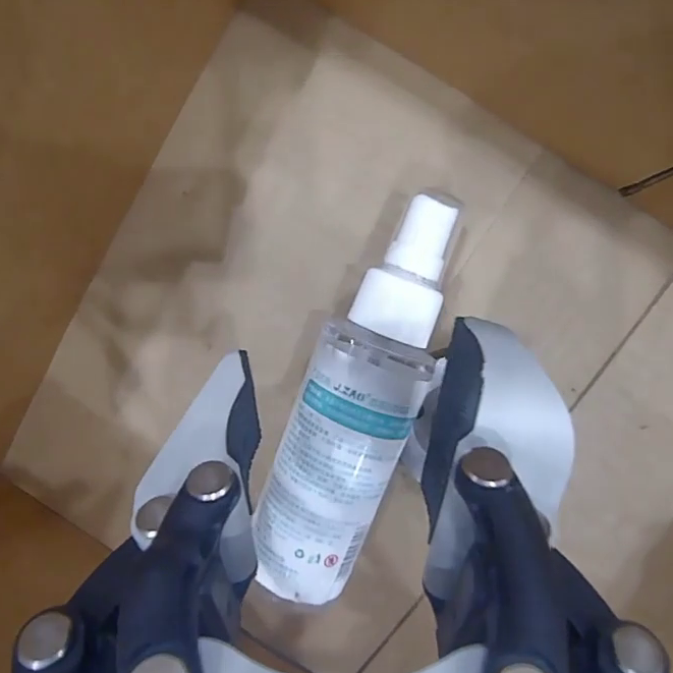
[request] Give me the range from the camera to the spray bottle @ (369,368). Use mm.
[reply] Around 139 millimetres.
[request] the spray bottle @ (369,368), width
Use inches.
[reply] About 1.4 inches, judging by the image.
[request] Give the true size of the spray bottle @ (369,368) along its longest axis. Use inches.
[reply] close to 5.2 inches
